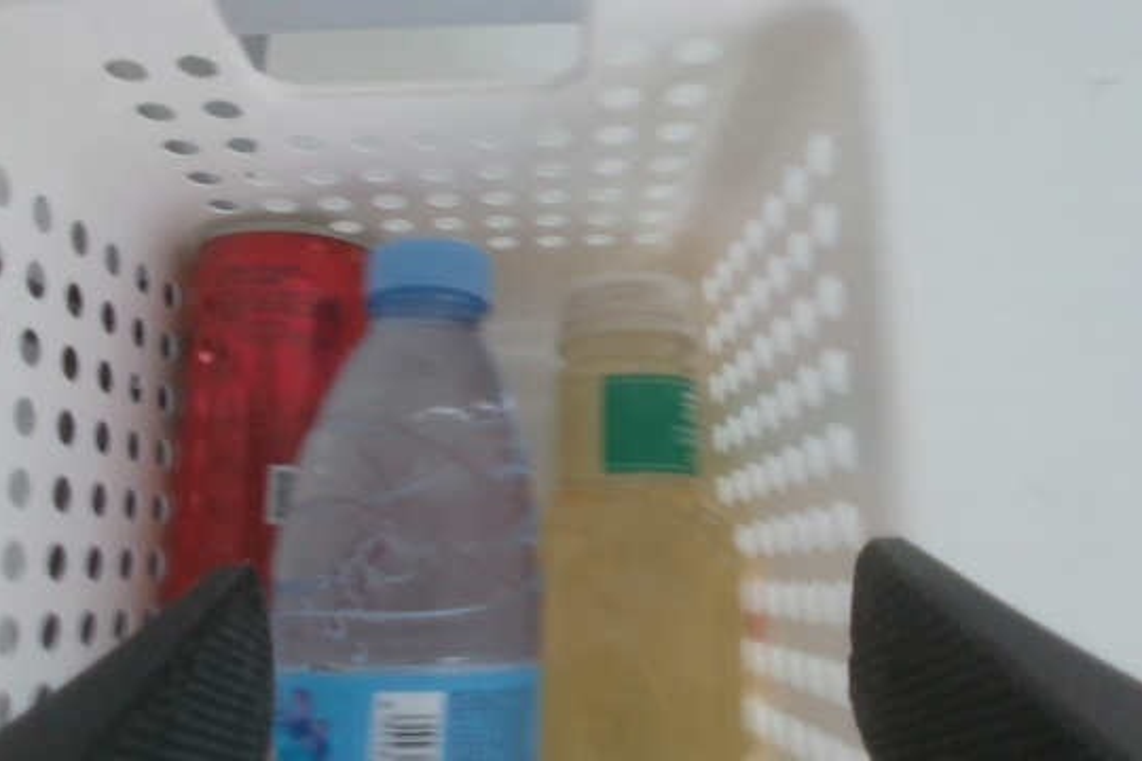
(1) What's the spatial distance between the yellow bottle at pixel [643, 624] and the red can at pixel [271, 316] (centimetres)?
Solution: 13.2cm
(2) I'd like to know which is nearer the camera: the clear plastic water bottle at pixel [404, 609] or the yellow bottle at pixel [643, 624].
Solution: the clear plastic water bottle
